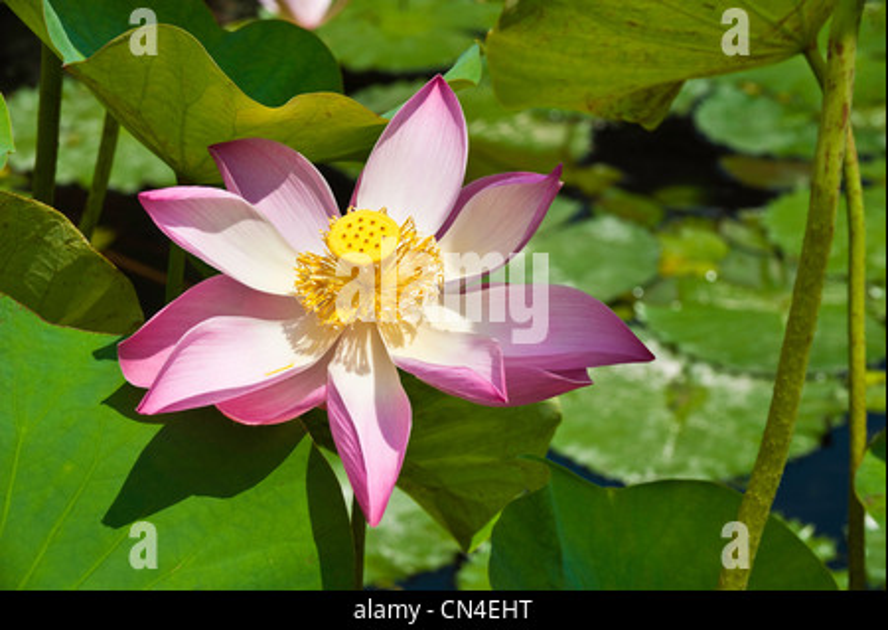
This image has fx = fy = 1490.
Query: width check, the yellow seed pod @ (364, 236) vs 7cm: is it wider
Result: nope
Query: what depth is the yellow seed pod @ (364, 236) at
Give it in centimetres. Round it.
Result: 58
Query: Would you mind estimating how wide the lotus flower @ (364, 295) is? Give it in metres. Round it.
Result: 0.19
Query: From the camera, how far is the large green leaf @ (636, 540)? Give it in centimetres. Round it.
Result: 64
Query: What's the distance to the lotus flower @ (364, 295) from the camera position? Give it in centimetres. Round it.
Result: 59
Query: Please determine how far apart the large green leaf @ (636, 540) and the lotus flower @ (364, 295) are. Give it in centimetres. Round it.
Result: 16
